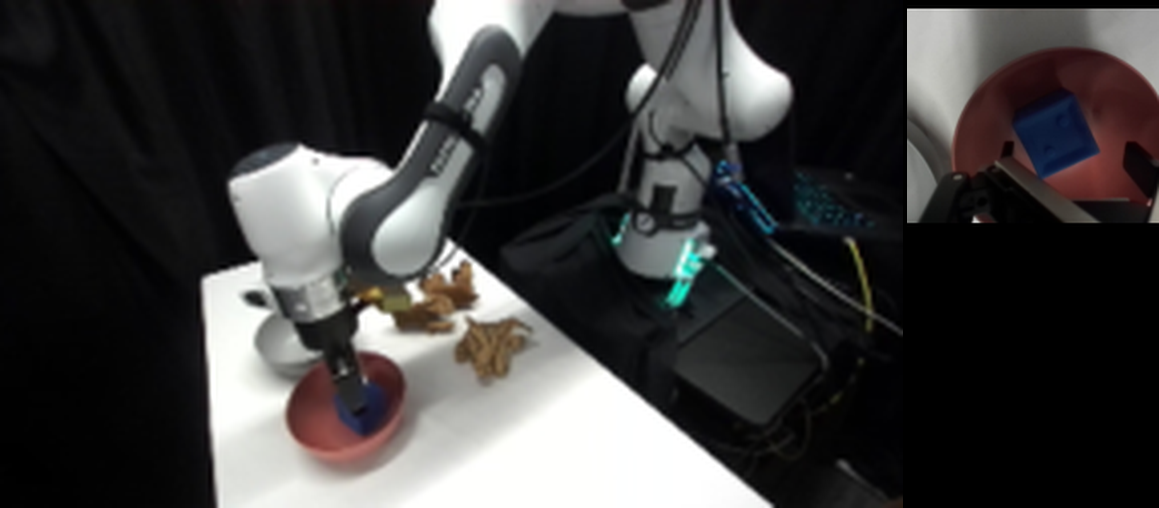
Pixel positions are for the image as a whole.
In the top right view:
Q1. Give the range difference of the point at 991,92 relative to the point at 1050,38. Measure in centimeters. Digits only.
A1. -2.8

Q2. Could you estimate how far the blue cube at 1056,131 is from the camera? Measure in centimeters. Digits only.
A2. 17.2

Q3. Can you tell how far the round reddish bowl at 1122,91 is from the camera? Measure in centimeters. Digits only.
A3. 17.5

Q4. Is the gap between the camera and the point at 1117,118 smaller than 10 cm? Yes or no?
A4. No.

